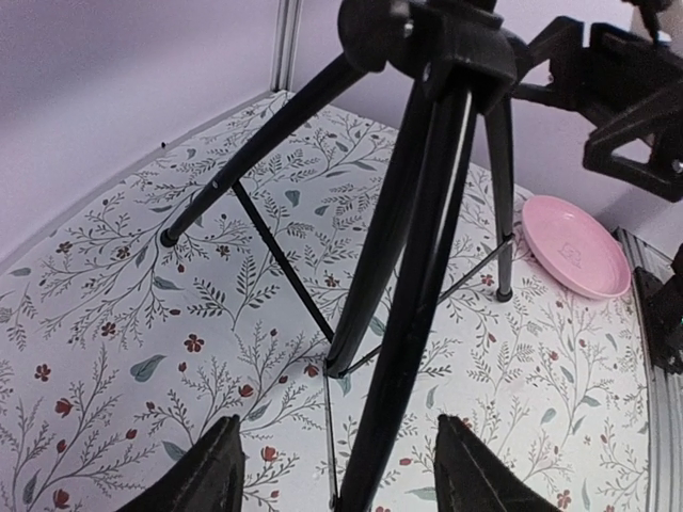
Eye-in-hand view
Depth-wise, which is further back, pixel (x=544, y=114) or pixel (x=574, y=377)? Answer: Pixel (x=544, y=114), I'd say.
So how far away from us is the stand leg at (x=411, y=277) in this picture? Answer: I'd estimate 3.8 inches.
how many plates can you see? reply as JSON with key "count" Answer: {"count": 1}
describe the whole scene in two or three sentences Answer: A black stand with several tube-like legs stands on a pale surface patterned with leaves and small red flowers. A pink plate lies on the right, near more black hardware at the edge of the view. Two dark ridged gripper fingers reach in from the bottom.
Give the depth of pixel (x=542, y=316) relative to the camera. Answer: 14.5 inches or so.
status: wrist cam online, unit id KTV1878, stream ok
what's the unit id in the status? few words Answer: Unit id is KTV1878
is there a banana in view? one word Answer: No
